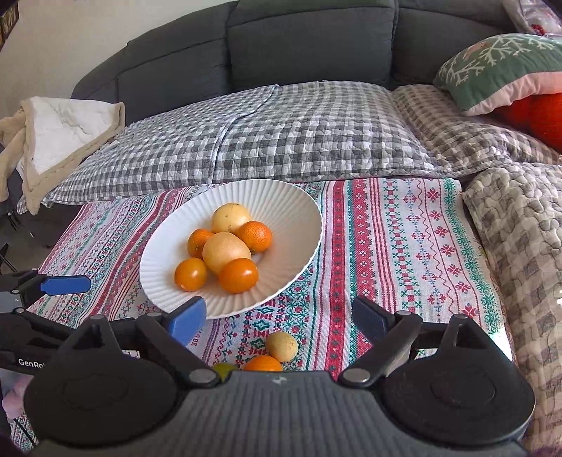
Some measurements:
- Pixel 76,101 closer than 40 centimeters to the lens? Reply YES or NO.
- NO
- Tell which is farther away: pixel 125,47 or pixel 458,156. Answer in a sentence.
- I think pixel 125,47.
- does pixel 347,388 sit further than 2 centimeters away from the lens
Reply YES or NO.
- YES
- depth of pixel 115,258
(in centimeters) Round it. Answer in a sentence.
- Pixel 115,258 sits about 35 centimeters away.
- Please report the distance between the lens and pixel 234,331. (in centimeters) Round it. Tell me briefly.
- About 24 centimeters from the camera.
